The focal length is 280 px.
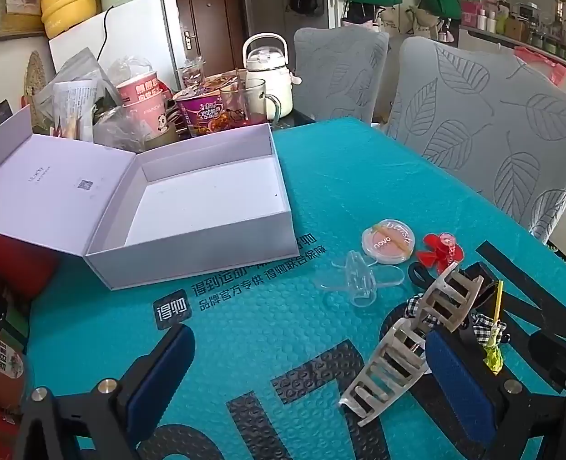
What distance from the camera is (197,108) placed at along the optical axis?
499 millimetres

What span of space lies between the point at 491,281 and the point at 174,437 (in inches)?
11.08

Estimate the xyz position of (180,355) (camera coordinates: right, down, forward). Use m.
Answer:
(-0.040, 0.046, 0.092)

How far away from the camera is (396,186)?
0.344 metres

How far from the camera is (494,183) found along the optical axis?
14.86 inches

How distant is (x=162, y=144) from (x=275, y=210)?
0.332 metres

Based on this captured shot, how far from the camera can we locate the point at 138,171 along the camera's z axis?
1.303 feet

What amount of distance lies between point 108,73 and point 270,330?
2.607 feet

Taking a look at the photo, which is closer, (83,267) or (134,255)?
(134,255)

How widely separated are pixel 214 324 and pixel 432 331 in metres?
0.189

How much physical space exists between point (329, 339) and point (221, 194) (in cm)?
24.4

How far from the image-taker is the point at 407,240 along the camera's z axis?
261 mm

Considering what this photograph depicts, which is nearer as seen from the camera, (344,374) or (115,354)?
(344,374)

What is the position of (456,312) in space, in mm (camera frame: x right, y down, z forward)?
(105, 49, 140)

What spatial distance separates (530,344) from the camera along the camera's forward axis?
3.67 inches

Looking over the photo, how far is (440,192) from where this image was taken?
0.322 m

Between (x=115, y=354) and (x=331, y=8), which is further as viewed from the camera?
(x=331, y=8)

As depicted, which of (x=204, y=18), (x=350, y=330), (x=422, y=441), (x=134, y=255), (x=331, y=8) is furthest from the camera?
(x=204, y=18)

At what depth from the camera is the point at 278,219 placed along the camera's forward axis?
247 mm

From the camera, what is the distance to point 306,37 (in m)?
0.824

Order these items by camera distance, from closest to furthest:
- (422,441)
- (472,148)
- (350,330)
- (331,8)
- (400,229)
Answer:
(422,441) → (350,330) → (400,229) → (472,148) → (331,8)

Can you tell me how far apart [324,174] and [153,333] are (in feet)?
0.967

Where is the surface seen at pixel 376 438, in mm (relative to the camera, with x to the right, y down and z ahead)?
(62, 144, 145)
